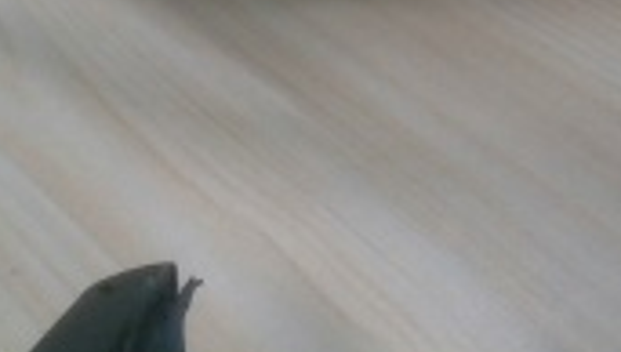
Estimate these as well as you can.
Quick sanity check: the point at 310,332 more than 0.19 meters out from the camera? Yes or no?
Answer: no
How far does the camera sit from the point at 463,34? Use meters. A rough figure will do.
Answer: 0.16
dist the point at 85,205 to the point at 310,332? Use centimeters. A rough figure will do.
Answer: 5
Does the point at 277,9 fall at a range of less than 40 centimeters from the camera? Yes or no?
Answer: yes
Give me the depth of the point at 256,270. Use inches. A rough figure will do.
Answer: 6
